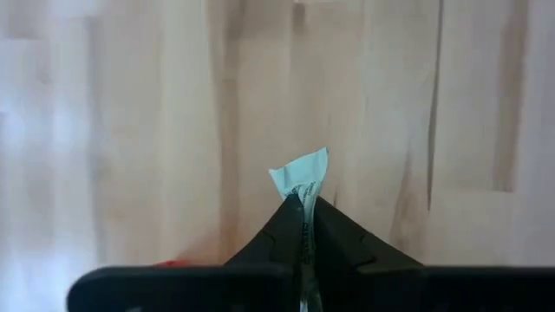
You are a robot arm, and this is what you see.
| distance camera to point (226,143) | 18.2 cm. |
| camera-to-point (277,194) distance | 17.8 cm. |
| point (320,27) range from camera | 16.7 cm. |
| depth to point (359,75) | 16.6 cm. |
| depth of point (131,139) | 19.3 cm. |
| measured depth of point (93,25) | 19.2 cm. |
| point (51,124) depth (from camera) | 20.3 cm. |
